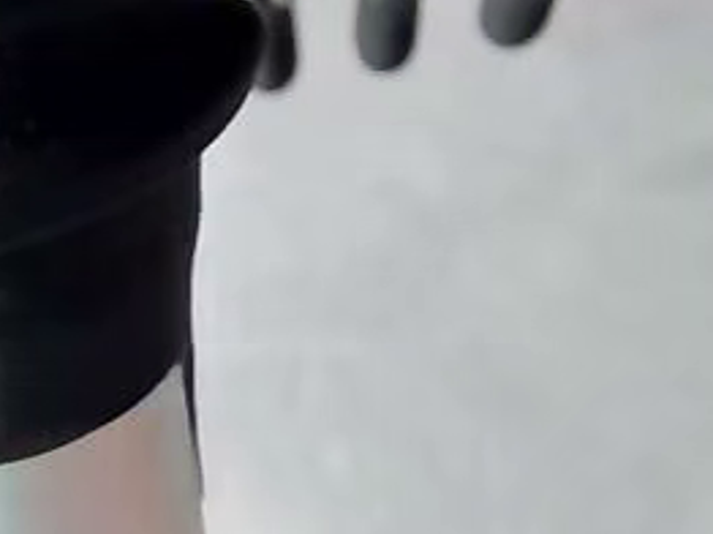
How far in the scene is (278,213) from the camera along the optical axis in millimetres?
338

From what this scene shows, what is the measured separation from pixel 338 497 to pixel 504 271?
104 millimetres

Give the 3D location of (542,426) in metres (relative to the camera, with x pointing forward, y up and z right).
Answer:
(0.306, -0.056, 0.066)

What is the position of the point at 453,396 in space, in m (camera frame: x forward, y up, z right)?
(0.311, -0.046, 0.035)

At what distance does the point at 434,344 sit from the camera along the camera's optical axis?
31.7cm

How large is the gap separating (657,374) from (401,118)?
0.464 feet

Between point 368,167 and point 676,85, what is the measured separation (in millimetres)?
136

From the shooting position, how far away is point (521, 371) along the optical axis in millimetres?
313

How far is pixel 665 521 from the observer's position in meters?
0.294

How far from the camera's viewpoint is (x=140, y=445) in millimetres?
83

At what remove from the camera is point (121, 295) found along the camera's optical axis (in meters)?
0.070

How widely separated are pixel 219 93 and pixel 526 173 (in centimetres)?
28.7

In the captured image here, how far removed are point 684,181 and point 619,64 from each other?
0.059 meters

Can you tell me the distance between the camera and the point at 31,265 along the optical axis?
0.063 metres

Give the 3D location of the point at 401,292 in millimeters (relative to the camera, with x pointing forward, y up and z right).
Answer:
(325, -9, 17)

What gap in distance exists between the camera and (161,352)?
80 mm

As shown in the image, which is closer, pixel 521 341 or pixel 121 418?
pixel 121 418

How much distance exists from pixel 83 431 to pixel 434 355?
24.7 cm

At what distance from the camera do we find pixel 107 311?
0.229ft

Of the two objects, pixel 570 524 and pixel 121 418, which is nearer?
pixel 121 418
